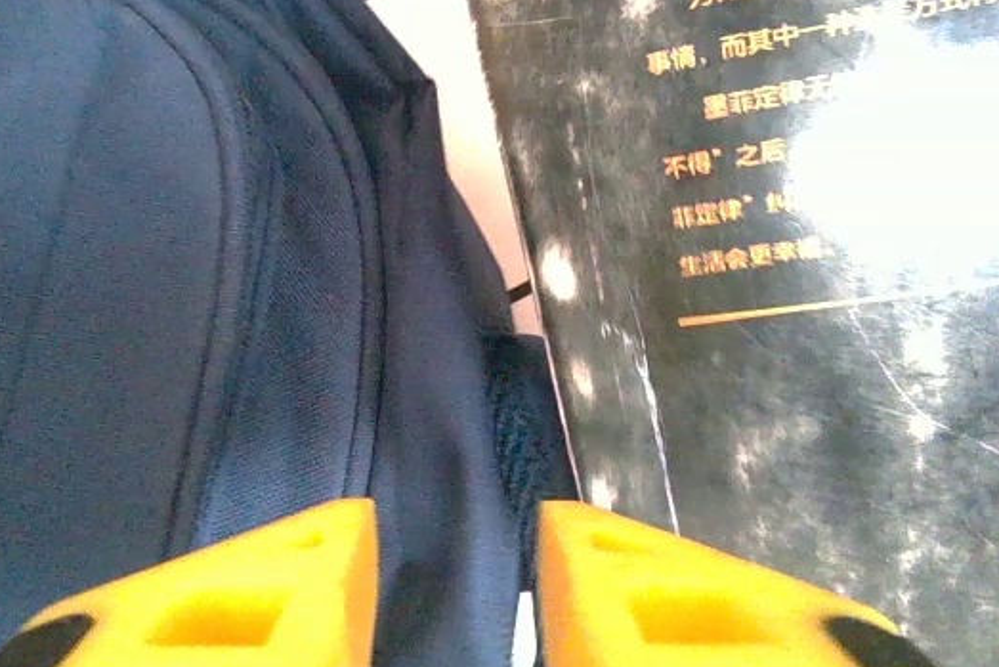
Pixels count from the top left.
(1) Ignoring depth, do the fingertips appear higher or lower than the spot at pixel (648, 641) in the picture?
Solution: higher
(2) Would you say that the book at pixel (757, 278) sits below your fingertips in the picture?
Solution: no
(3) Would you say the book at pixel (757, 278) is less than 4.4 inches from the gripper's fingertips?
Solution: yes
